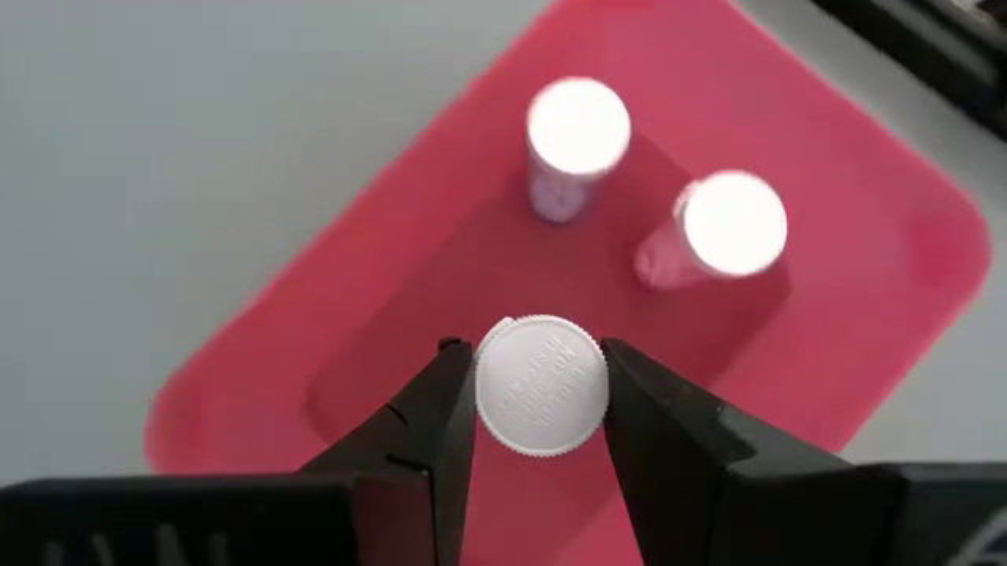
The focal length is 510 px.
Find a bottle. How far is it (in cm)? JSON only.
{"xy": [538, 385], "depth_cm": 10.5}
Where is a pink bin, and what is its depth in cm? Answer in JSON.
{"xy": [858, 268], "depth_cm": 19.5}
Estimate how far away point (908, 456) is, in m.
0.186
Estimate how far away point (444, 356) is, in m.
0.095
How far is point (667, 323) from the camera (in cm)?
19.4
